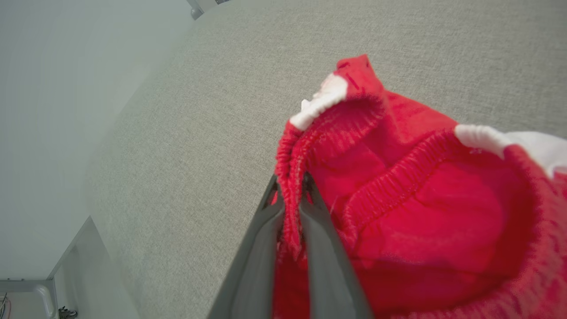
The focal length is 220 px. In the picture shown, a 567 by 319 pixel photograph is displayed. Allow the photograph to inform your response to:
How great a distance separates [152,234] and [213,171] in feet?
0.32

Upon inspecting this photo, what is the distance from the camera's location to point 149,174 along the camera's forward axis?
0.27 metres

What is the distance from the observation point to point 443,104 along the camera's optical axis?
0.15 metres

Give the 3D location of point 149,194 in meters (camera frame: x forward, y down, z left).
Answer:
(0.257, 0.044, 0.158)

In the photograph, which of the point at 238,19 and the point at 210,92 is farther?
the point at 238,19

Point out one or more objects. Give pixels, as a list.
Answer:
- red waistband (398, 199)

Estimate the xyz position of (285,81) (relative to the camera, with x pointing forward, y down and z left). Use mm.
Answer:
(229, -78, -2)

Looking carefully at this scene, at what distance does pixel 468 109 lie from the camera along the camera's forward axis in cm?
14.4

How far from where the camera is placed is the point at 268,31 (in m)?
0.29

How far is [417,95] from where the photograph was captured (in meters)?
0.16

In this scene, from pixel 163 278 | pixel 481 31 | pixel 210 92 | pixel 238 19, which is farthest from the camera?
pixel 238 19

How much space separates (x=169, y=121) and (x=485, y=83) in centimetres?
32.8

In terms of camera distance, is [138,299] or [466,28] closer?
[466,28]

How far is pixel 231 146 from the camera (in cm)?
22.3

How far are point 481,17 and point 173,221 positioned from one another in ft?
1.11

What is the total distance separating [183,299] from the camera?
0.609ft

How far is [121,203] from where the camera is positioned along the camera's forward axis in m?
0.28

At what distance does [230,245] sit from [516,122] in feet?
0.71
